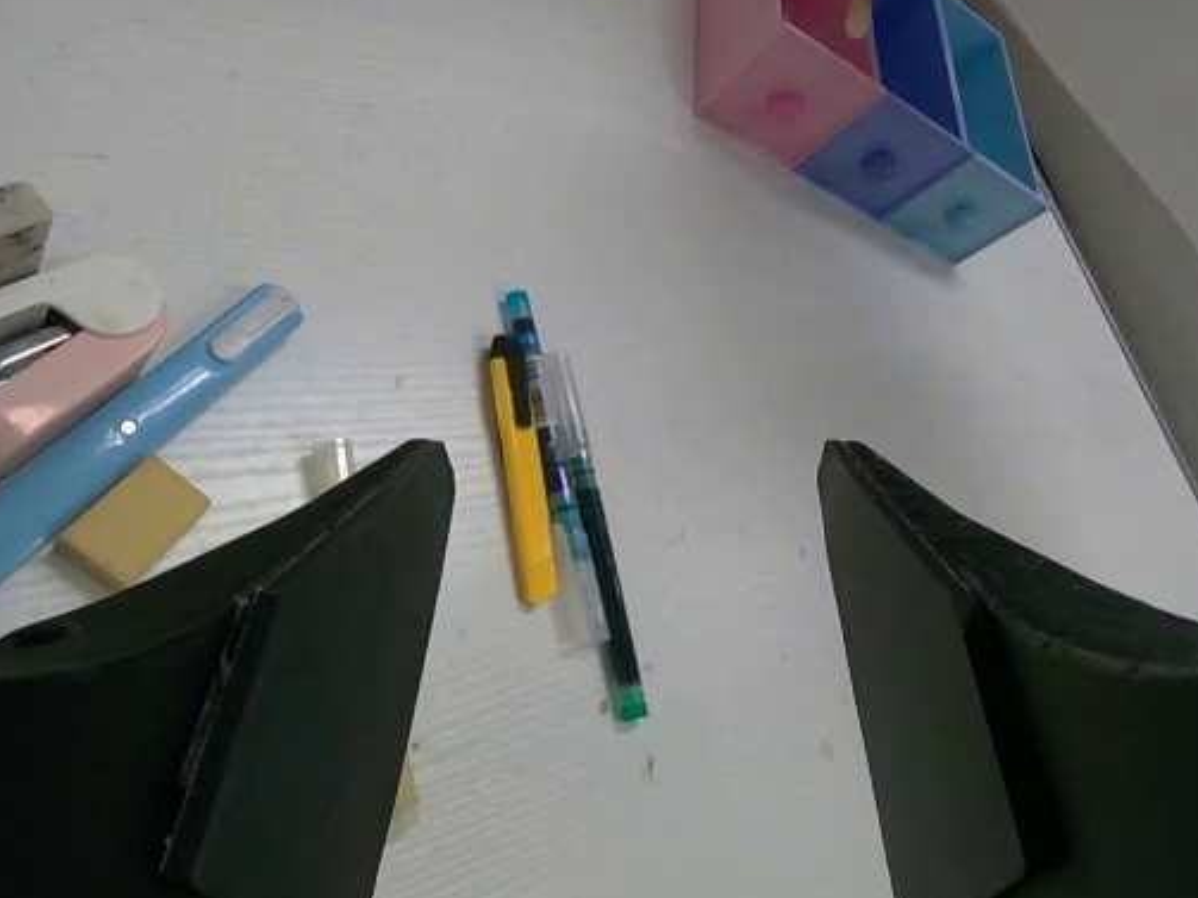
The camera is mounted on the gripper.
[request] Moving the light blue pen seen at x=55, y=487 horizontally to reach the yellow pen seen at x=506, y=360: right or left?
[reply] right
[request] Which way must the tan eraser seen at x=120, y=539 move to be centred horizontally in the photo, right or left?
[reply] right
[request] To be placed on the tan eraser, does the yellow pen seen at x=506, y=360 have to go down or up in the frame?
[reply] down
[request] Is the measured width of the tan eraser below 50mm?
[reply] yes
